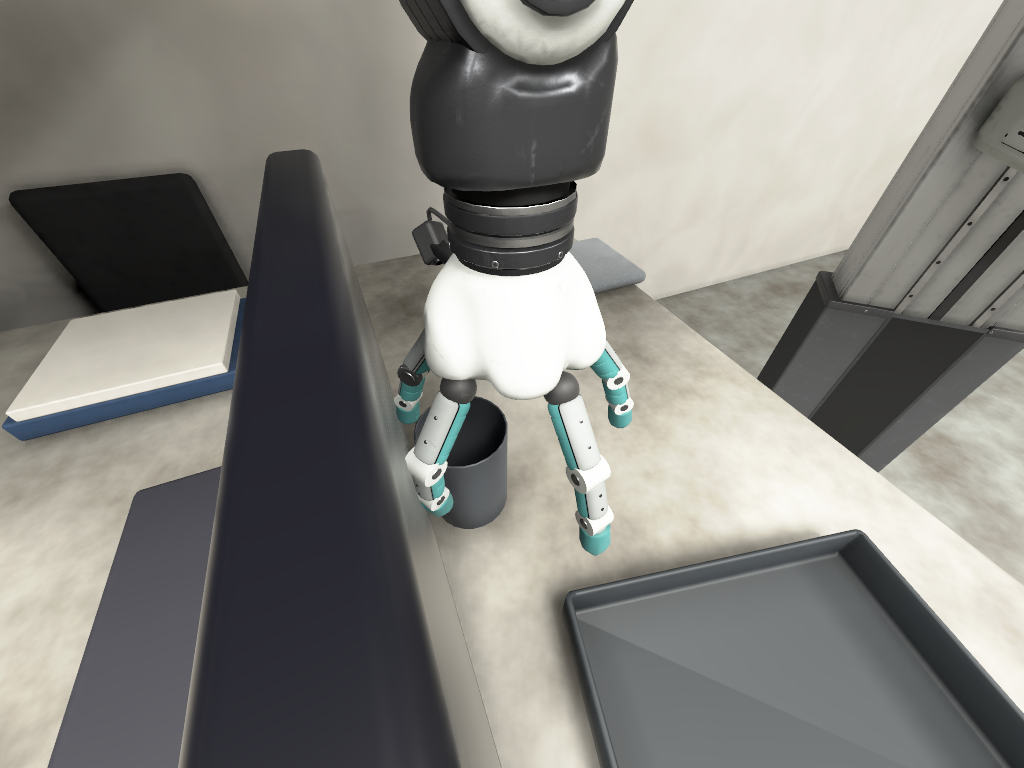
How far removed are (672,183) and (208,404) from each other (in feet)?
6.82

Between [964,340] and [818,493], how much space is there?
475 mm

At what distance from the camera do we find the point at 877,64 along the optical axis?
1.92 metres

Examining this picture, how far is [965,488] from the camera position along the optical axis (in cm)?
144.1

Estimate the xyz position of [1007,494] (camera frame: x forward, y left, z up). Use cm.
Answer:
(142.2, -183.1, -40.8)

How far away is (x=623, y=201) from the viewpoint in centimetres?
185.2

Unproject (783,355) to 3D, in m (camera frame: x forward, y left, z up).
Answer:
(0.840, -0.593, 0.062)

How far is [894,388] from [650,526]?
674 millimetres

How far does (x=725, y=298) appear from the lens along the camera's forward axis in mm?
2405

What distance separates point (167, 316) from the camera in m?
0.68

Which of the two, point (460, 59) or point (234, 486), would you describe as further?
point (460, 59)

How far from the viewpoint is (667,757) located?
30.8 centimetres

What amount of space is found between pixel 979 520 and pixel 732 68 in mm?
1976

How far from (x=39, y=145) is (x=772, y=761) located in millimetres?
1889

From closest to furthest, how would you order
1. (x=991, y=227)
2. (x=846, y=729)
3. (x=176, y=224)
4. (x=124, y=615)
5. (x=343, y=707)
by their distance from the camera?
(x=343, y=707) → (x=846, y=729) → (x=124, y=615) → (x=991, y=227) → (x=176, y=224)

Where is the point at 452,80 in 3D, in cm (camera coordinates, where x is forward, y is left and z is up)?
(11.9, 1.8, 9.4)

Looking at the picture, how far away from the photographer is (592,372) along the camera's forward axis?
0.65 meters

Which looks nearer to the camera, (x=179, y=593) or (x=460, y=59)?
(x=460, y=59)

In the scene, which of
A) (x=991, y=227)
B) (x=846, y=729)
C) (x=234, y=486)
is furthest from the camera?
(x=991, y=227)

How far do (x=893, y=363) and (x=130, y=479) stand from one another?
1.25 meters

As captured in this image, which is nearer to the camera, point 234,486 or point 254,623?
point 254,623

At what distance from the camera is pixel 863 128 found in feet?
7.09

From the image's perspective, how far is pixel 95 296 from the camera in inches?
48.49
